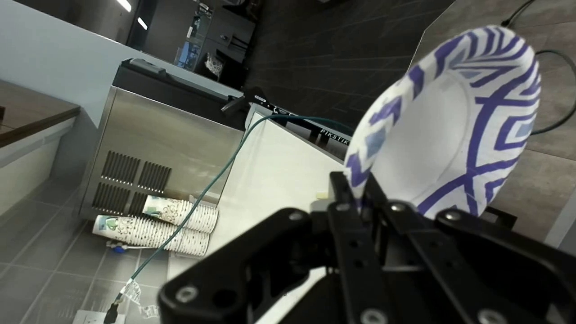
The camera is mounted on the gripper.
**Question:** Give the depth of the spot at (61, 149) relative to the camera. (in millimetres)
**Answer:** 1515 mm.

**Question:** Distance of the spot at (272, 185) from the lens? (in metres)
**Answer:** 0.785 m.

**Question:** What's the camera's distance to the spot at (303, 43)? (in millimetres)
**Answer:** 3890 mm.

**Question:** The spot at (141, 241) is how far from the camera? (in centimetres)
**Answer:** 109.2 cm.

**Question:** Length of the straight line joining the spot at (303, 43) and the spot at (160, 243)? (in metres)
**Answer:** 3.301 m.

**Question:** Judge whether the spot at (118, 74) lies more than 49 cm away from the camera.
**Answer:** Yes.

